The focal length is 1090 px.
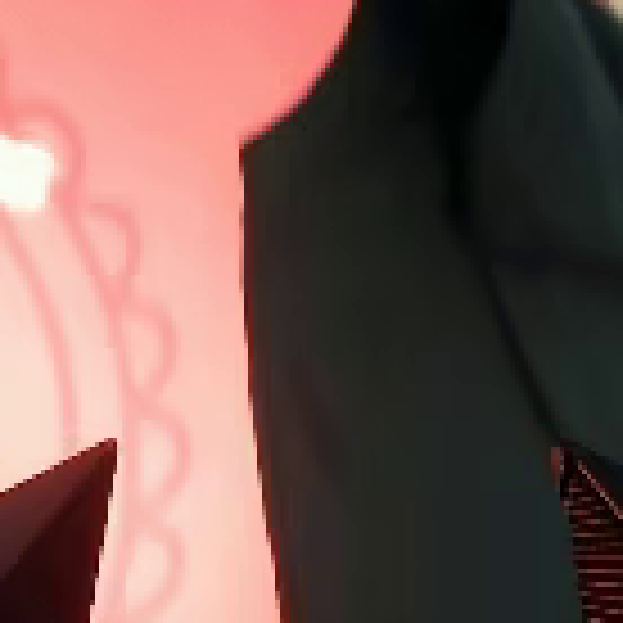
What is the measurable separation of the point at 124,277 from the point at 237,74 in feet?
0.293

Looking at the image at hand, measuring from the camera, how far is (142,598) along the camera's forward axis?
356mm

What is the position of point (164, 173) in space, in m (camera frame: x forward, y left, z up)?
(0.380, 0.052, 0.048)

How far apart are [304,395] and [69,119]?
124 millimetres

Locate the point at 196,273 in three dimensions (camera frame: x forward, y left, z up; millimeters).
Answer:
(380, 40, 13)

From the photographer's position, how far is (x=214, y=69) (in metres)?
0.394

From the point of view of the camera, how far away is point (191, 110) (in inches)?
15.30

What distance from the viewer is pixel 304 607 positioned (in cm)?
37.3

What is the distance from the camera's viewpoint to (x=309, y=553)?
14.83 inches

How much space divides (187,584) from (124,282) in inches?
4.07

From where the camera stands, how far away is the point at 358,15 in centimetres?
41.8

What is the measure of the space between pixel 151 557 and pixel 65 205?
0.395ft

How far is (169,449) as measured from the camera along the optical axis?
0.366 meters

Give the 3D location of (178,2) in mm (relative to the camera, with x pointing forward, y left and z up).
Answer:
(391, 48, 112)

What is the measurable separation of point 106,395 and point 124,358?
14 mm

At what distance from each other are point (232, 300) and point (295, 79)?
90mm

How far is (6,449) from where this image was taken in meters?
0.344

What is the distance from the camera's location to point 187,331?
1.230ft
